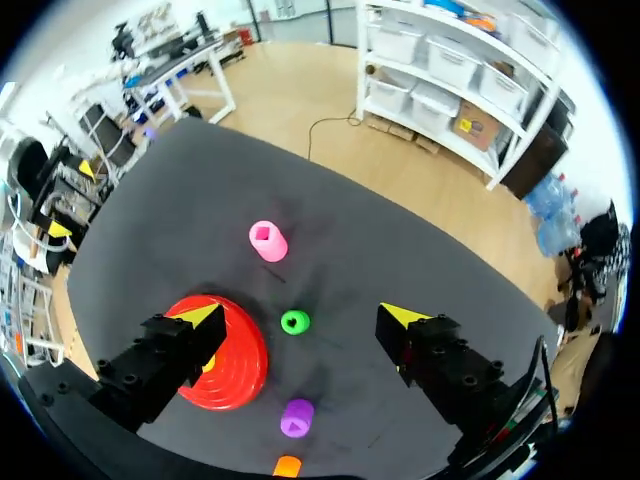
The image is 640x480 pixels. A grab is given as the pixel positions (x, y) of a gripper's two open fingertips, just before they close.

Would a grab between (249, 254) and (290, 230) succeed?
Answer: Yes

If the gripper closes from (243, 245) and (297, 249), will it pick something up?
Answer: Yes

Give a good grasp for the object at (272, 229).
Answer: [[252, 257], [287, 230]]

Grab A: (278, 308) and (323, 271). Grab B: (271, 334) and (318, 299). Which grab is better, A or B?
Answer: B

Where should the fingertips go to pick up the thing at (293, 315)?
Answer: [[293, 303], [300, 341]]

